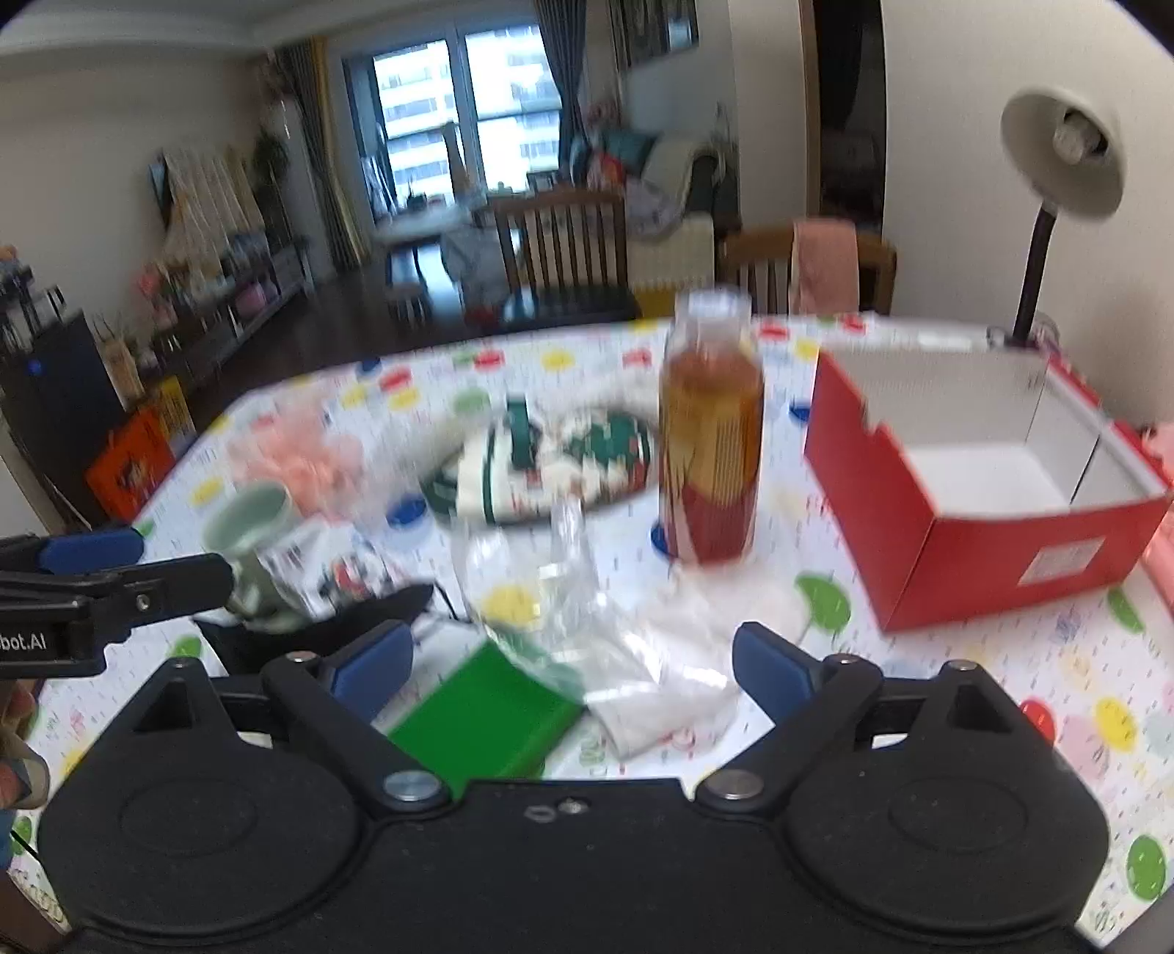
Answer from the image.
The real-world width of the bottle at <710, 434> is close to 0.062 meters.
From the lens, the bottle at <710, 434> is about 0.302 meters away.
